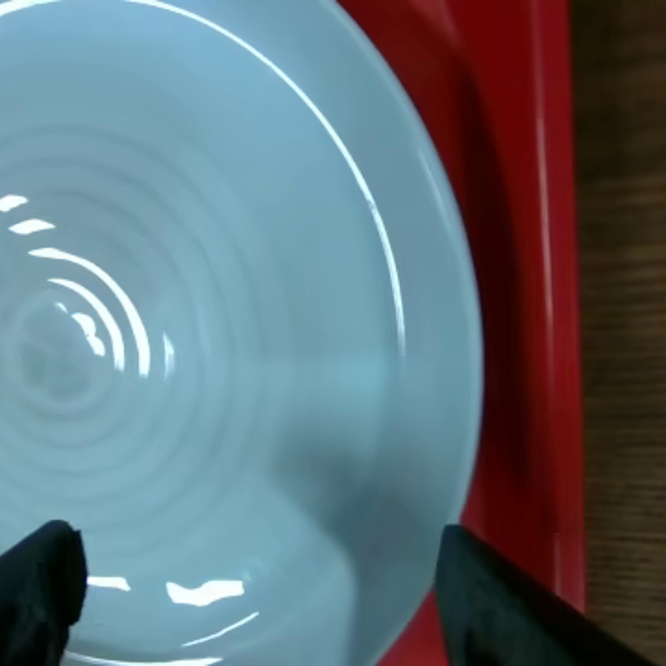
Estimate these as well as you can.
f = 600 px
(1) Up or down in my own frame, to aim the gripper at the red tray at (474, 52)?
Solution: up
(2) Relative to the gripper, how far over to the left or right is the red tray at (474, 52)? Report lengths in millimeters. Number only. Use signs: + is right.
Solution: +40
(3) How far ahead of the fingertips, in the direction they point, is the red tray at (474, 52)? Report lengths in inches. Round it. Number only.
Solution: 2
